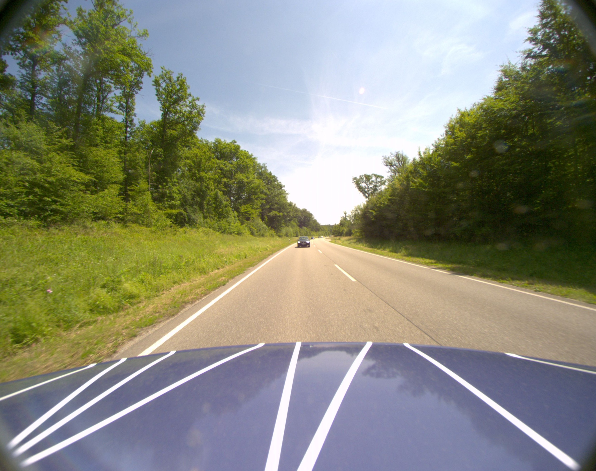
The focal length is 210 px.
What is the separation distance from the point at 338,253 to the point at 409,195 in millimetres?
10750

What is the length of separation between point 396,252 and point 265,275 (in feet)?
43.6

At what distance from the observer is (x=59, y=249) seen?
7.49m

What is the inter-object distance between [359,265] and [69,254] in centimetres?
1209

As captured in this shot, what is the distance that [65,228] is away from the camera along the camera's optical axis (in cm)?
974

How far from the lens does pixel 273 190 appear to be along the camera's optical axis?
68921 millimetres

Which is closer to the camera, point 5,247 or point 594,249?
point 5,247

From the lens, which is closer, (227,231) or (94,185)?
(94,185)

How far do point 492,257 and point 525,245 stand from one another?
2.92 m

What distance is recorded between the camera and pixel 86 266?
7.06 metres

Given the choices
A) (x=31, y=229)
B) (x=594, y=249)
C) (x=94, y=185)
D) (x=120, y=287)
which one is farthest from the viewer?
(x=94, y=185)

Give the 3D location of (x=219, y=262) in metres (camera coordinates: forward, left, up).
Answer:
(12.01, 4.56, -1.39)

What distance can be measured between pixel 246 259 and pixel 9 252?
11.5 metres

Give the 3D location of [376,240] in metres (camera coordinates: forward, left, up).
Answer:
(29.98, -11.13, -0.42)

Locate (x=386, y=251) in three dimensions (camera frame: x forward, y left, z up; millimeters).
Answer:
(20351, -8479, -1288)

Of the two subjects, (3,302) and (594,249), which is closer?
(3,302)

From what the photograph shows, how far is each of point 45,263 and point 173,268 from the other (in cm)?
357

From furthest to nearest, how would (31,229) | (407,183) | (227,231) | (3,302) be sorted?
(227,231) → (407,183) → (31,229) → (3,302)

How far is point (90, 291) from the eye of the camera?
5.93 m

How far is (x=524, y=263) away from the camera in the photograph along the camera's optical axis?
29.1 ft

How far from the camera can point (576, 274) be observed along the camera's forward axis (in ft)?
21.8

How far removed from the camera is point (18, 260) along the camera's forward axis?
5.98 m

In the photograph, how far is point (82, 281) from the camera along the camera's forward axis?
243 inches
